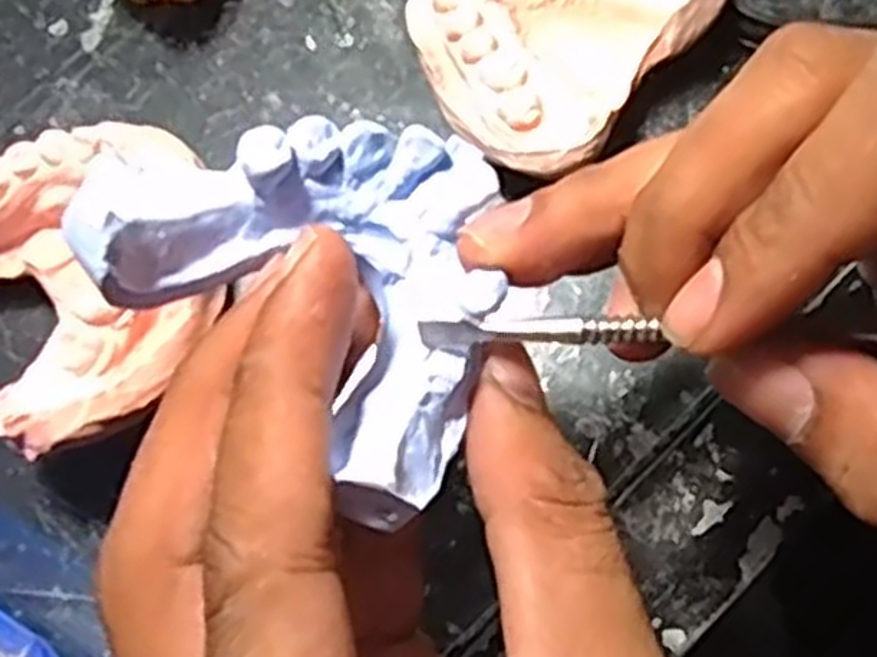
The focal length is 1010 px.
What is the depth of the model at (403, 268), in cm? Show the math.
Opposite edges: (96, 161), (444, 478)
Real size ≈ 7.2 cm
Size in pixels = √((444 - 96)² + (478 - 161)²) = 471 px
Distance = focal length × real size / size in pixels = 1010 × 7.2 / 471 = 15.4 cm
